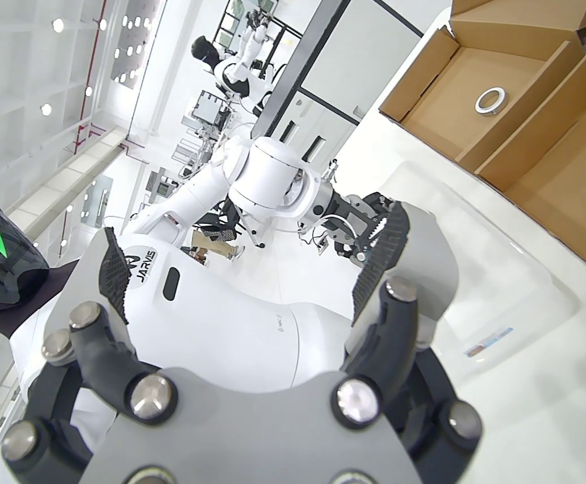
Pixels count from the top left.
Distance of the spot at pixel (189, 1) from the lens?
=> Around 382.4 centimetres.
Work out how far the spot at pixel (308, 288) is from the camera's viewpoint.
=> Around 221.7 centimetres.
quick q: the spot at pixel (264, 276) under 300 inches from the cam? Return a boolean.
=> True
